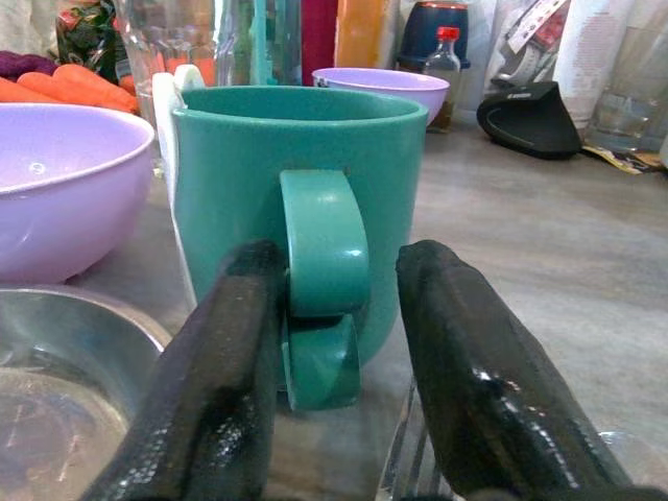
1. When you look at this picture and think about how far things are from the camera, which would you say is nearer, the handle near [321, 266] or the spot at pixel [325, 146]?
The handle near [321, 266]
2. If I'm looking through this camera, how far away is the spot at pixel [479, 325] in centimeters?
6.4cm
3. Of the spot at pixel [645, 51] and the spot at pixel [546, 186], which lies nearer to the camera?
The spot at pixel [546, 186]
